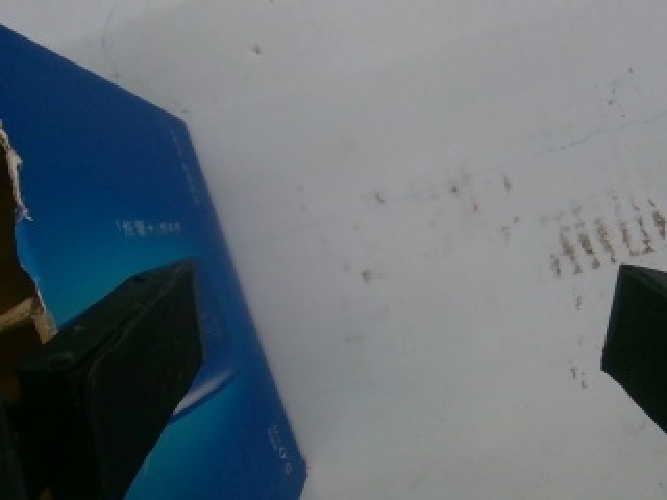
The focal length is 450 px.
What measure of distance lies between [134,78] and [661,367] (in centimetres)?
31.9

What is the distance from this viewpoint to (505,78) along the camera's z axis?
269mm

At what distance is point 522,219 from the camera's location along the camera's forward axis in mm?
274

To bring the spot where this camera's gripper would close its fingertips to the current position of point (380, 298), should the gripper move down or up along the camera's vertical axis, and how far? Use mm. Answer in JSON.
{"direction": "down", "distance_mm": 24}

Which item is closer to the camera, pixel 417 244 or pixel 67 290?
pixel 67 290

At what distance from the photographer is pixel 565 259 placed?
10.74 inches

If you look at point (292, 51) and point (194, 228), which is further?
point (292, 51)

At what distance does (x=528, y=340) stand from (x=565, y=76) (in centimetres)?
16.4

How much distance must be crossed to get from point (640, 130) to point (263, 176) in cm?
23.3

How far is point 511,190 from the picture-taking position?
10.77 inches

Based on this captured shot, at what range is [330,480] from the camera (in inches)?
12.01

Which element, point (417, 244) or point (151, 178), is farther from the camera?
point (417, 244)

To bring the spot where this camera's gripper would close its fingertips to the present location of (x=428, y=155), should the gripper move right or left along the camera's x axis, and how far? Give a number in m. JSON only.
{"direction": "right", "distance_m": 0.043}

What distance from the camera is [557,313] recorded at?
0.906ft

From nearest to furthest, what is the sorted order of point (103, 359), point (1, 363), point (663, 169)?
point (103, 359) < point (1, 363) < point (663, 169)

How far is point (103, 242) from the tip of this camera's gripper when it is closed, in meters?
0.115

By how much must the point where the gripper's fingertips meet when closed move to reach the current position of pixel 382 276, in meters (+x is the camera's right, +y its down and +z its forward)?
(0.016, 0.009, 0.175)

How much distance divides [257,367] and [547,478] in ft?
0.661

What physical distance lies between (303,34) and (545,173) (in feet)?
0.567

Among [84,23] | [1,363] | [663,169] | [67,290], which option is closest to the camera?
[67,290]

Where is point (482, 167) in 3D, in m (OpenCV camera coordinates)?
(0.092, -0.051, 0.275)

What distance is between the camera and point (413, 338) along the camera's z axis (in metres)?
0.289

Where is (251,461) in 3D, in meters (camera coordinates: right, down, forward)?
(-0.042, 0.108, 0.232)

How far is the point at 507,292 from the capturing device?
10.99 inches

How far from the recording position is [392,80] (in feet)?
0.911

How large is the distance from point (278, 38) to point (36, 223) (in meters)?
0.198

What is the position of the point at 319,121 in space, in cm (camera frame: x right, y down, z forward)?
(-0.8, -8.1, 28.5)
